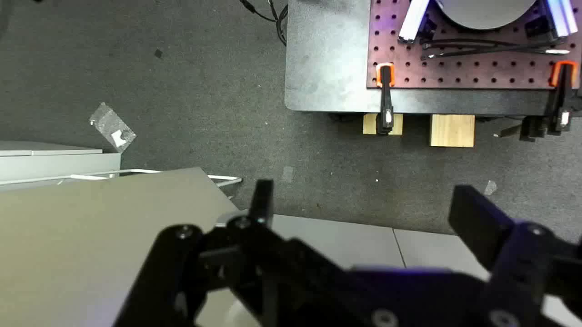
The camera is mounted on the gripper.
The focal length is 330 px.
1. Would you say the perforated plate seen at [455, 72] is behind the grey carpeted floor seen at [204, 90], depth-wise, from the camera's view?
No
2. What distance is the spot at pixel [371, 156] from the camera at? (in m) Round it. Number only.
1.5
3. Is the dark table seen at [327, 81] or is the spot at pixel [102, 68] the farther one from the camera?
spot at pixel [102, 68]
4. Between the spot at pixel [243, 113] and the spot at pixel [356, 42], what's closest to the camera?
spot at pixel [356, 42]
